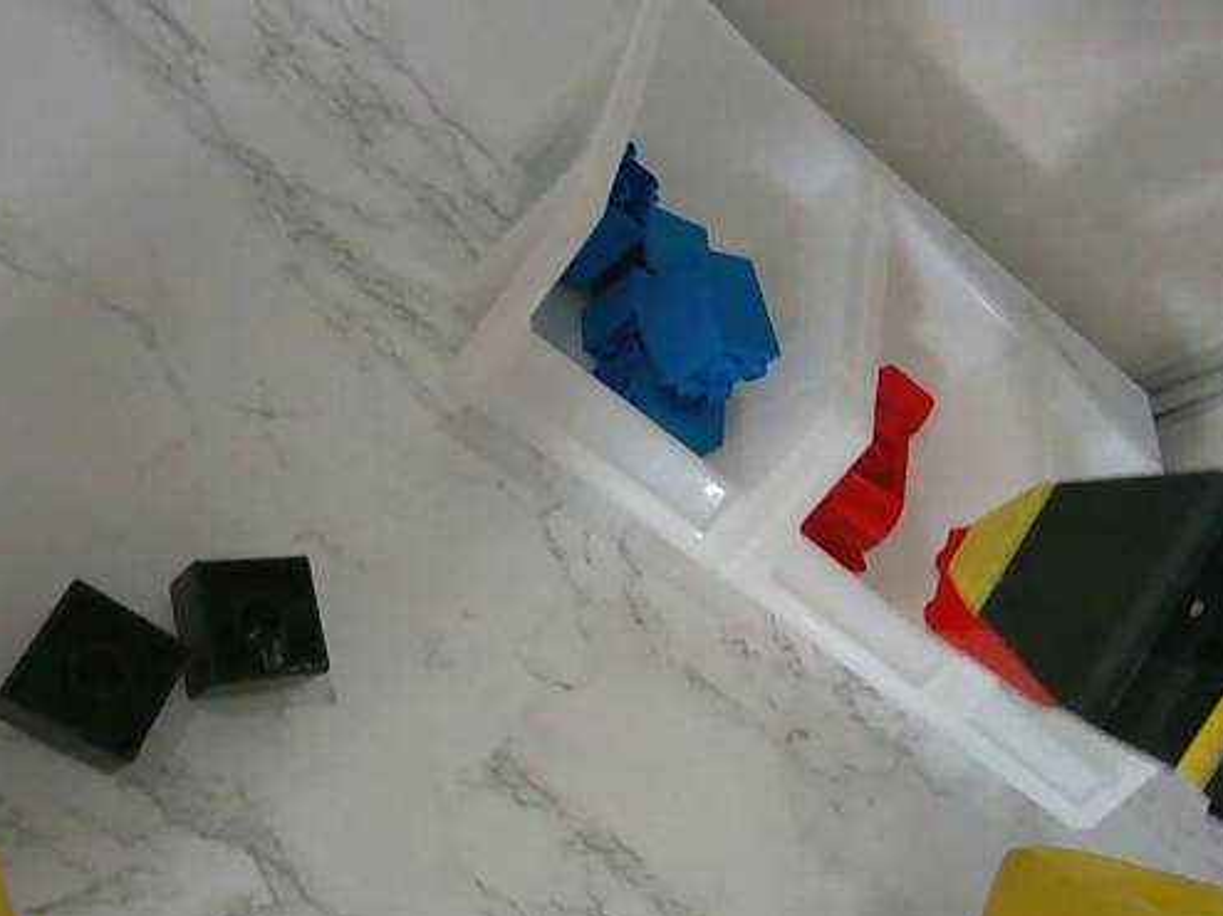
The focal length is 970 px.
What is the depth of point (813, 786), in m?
0.38
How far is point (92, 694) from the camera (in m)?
0.21
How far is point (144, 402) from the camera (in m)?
0.27
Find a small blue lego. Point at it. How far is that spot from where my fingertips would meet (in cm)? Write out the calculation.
Where the fingertips would meet: at (494, 892), depth ≈ 9.5 cm
Small blue lego: at (632, 196), depth ≈ 35.6 cm
Ahead = object depth - fingertip depth = 35.6 - 9.5 = 26.1 cm
Right of the fingertips ≈ 5.4 cm
Down from the fingertips ≈ -17.5 cm
Straight-line distance = √(ahead² + right² + down²) = √(26.1² + 5.4² + (-17.5)²) = 31.9 cm
